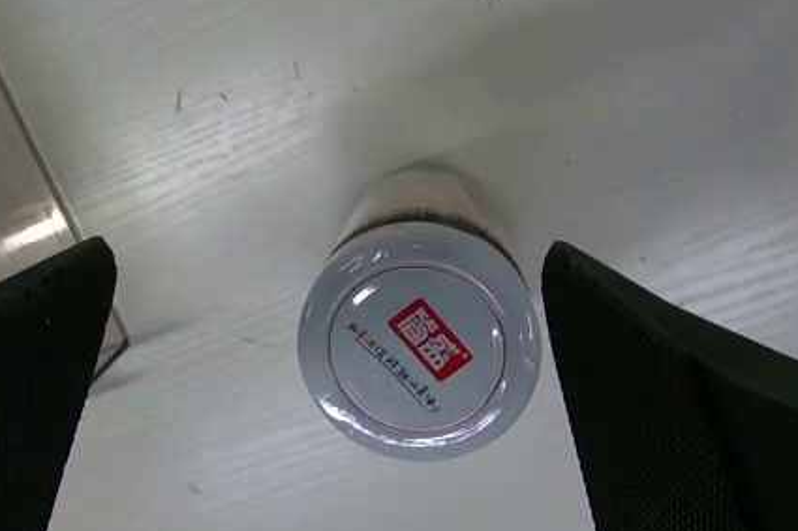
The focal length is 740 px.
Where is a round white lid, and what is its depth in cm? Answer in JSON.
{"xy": [419, 349], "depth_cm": 18.2}
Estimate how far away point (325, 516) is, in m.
0.299
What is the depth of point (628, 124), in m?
0.259
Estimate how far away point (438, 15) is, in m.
0.261
